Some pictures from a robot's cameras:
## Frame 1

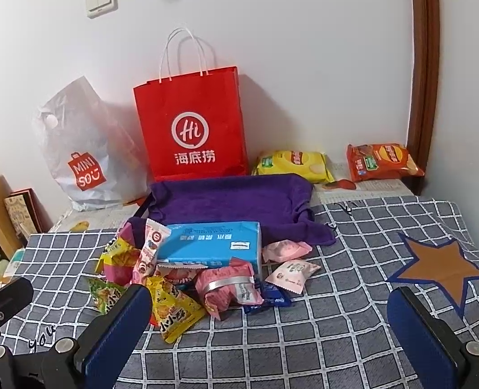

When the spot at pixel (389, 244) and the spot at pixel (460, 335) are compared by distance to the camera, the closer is the spot at pixel (460, 335).
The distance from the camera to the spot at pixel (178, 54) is 60 cm.
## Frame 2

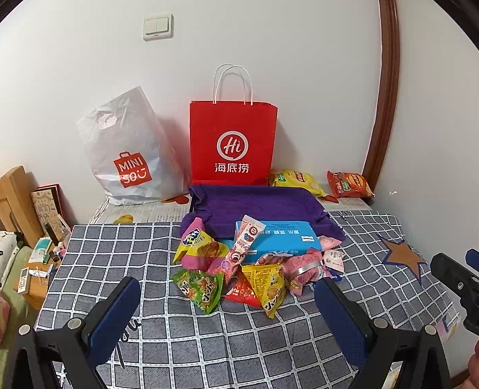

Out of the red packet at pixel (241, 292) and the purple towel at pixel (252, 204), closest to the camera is the red packet.
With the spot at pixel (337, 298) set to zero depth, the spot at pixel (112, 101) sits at 29 cm.
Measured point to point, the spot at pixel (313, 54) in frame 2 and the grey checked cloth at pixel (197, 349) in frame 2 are 79 cm apart.
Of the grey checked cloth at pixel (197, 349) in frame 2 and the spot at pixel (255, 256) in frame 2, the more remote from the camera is the spot at pixel (255, 256) in frame 2.
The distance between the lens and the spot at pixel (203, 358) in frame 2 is 21 cm.
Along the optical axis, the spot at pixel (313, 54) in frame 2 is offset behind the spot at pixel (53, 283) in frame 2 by 28 cm.
